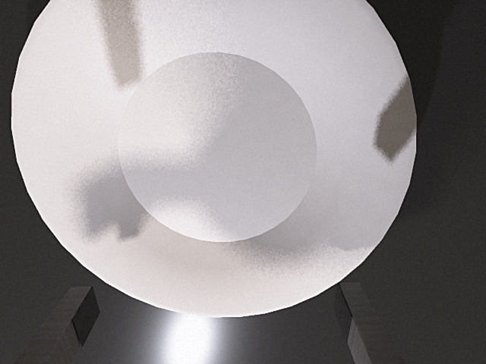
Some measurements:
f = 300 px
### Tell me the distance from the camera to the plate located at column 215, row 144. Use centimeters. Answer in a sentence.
Seen from the camera, the plate located at column 215, row 144 lies at a depth of 14.4 cm.

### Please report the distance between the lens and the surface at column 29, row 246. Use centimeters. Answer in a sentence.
Relative to the camera, the surface at column 29, row 246 sits at a depth of 17.6 cm.

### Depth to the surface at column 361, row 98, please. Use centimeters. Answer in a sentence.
In this image, the depth of the surface at column 361, row 98 is roughly 12.4 cm.

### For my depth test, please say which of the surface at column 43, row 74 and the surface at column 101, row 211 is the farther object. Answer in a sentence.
Between the surface at column 43, row 74 and the surface at column 101, row 211, the greater distance from the camera belongs to the surface at column 101, row 211.

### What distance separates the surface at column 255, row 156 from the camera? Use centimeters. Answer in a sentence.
In camera coordinates, the surface at column 255, row 156 has a depth of 14.6 cm.

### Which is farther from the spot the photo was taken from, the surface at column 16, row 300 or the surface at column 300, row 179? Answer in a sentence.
From the camera's viewpoint, the farther of the surface at column 16, row 300 and the surface at column 300, row 179 is the surface at column 16, row 300.

